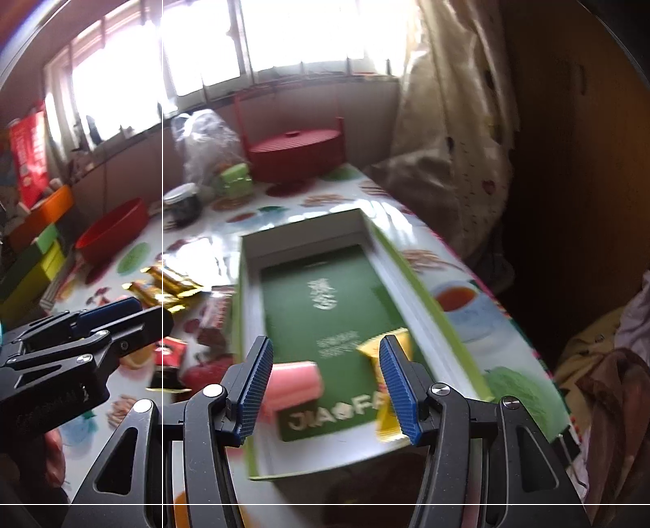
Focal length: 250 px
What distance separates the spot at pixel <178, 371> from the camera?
It's roughly 18 centimetres from the lens.
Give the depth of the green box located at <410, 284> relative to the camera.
Estimated at 21 centimetres.
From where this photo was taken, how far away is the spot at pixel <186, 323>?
24 centimetres from the camera.
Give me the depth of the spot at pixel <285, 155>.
Maybe 45 centimetres.
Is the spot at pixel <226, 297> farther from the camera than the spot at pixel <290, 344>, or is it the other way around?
Looks like the spot at pixel <226, 297>.
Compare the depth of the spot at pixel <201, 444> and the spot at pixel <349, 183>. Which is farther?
Farther: the spot at pixel <349, 183>
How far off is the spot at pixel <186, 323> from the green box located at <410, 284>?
Roughly 23 centimetres in a straight line.
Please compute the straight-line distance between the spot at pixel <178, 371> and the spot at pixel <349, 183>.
Close to 40 centimetres.
